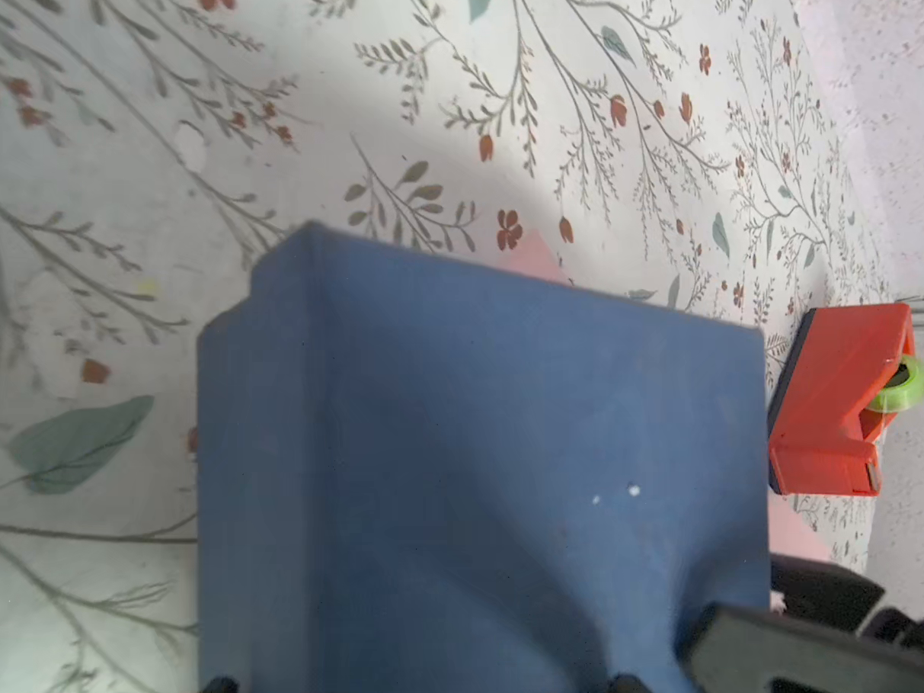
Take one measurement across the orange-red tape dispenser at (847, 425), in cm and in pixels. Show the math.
Actual span ≈ 15.7 cm
Endpoints: (847, 306), (847, 496)
Span in pixels = 496 - 306 = 190 px
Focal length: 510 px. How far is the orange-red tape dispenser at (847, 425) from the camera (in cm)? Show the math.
Depth = focal length · actual span / span in pixels = 510 · 15.7 / 190 = 42.1 cm
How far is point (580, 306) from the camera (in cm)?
9.7
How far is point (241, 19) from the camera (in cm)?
14.1
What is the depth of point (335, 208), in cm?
16.0
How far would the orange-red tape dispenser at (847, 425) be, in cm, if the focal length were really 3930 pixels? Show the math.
Depth = focal length · actual span / span in pixels = 3930 · 15.7 / 190 = 324.7 cm
